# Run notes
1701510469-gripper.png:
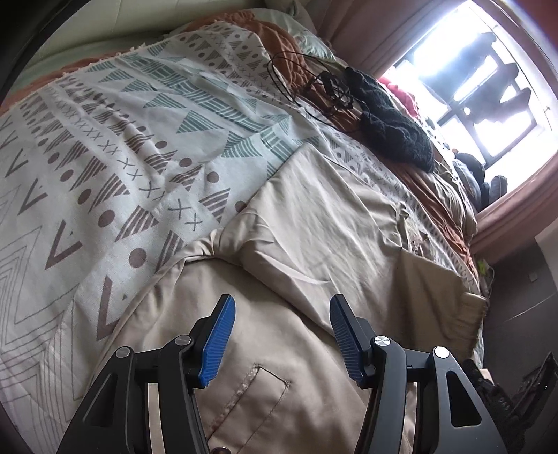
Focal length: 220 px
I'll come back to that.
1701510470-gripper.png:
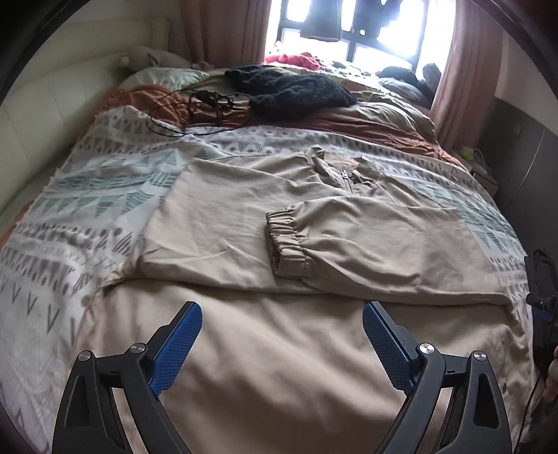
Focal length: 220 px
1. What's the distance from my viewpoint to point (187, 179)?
approximately 0.354 metres
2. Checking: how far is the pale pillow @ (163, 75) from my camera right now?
approximately 0.566 metres
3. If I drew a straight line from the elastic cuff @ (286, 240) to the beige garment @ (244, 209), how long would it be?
approximately 0.104 metres
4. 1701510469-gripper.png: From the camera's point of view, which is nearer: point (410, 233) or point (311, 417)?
point (311, 417)
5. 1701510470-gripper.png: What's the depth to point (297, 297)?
approximately 0.230 metres
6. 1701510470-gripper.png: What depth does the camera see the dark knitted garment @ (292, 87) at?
approximately 0.628 metres
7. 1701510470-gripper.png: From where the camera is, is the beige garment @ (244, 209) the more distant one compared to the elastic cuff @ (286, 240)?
yes
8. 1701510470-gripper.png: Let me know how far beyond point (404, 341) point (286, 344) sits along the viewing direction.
approximately 0.111 metres
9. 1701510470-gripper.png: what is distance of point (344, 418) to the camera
approximately 0.118 metres
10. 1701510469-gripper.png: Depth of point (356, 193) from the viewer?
approximately 0.376 metres
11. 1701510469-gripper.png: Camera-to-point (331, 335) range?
approximately 0.204 metres
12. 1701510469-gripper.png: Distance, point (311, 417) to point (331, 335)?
approximately 0.093 metres
